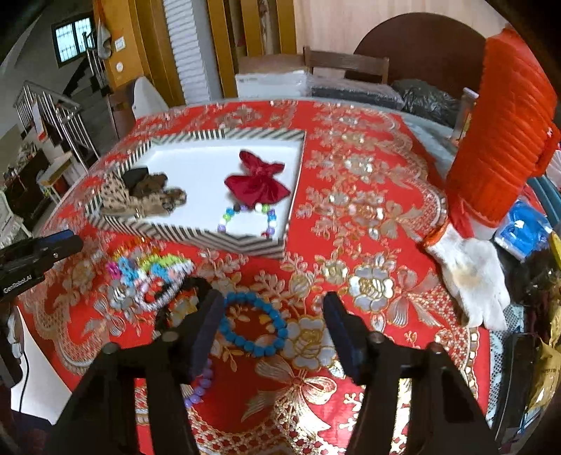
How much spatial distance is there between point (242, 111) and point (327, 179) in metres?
0.37

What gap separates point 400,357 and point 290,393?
11.8 centimetres

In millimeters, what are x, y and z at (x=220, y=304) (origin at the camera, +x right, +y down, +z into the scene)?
(-27, 34, 107)

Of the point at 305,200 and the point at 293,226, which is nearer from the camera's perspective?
the point at 293,226

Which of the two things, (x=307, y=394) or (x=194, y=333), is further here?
(x=307, y=394)

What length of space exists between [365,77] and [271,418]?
123.5cm

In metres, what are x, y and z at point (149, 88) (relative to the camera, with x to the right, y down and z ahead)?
(-0.694, -0.869, 0.856)

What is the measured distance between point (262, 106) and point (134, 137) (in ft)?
1.34

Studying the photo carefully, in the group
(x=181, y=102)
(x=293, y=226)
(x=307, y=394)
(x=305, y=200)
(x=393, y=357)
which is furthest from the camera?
(x=181, y=102)

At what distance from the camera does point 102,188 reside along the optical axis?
0.24 meters

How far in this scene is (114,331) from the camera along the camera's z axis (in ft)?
0.58

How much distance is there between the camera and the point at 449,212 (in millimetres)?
229

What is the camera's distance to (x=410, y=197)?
262 mm

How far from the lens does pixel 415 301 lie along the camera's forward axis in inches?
6.87

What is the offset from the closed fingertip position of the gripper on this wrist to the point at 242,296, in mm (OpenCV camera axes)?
(-27, 16, 61)

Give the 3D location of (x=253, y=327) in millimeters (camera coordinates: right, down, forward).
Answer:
(-15, 78, 179)

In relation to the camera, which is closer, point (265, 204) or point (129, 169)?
point (265, 204)

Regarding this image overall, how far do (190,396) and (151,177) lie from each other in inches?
12.54

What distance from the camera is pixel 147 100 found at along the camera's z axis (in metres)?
0.89

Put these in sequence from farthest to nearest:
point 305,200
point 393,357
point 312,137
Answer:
point 312,137
point 305,200
point 393,357

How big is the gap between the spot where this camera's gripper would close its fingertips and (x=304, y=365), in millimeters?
77

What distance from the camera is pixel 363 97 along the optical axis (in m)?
0.54

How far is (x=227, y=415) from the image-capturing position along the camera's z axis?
0.13 metres

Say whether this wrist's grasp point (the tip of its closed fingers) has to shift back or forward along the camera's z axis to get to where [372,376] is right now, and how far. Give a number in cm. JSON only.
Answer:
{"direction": "back", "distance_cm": 7.6}

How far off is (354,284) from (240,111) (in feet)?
1.71

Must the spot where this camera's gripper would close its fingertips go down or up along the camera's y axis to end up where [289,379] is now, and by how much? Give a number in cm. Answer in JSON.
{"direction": "down", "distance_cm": 7.8}

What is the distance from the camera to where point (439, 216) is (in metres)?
0.24
